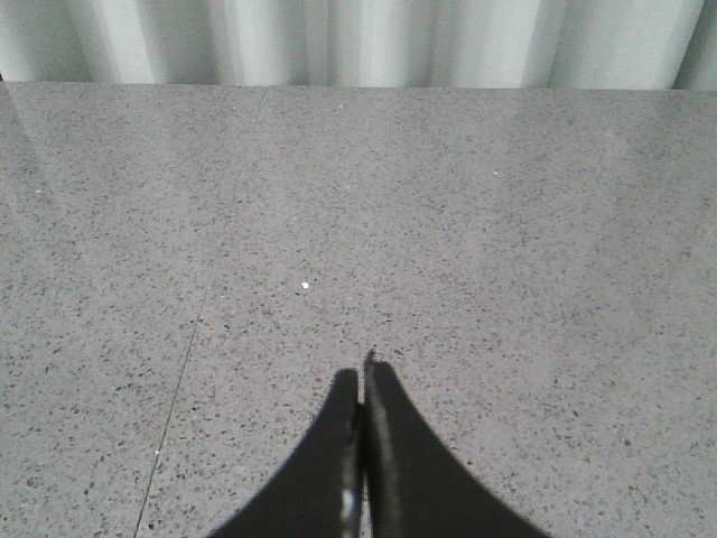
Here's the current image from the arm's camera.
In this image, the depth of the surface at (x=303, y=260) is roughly 385 mm.
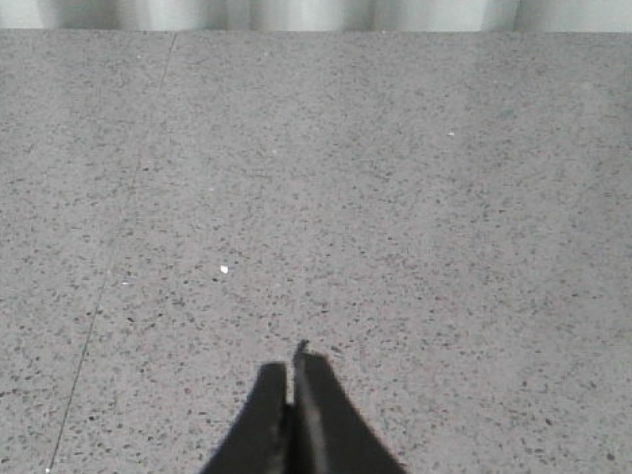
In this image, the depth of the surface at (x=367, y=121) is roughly 488 mm.
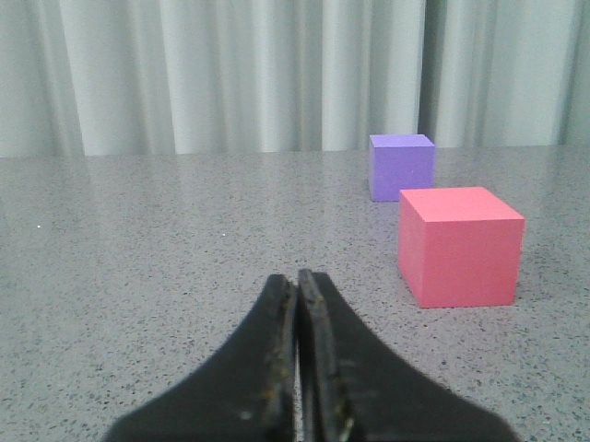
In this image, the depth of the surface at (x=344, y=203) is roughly 474 mm.
